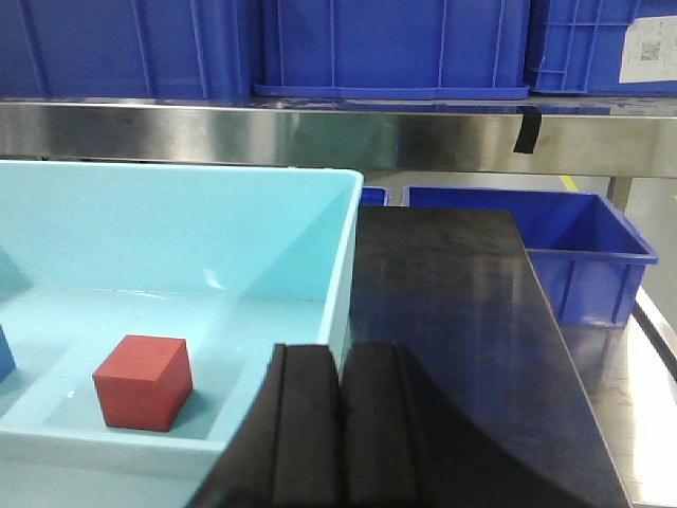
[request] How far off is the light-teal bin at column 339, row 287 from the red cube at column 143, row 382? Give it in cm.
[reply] 10.5
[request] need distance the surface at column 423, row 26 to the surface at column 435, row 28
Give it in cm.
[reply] 1.4
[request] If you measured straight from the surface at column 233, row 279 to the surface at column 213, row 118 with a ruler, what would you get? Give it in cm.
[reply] 21.3
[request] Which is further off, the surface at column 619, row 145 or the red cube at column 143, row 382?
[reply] surface at column 619, row 145
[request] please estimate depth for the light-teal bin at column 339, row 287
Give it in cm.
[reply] 23.3
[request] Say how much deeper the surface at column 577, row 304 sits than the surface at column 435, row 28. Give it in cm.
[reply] 39.1
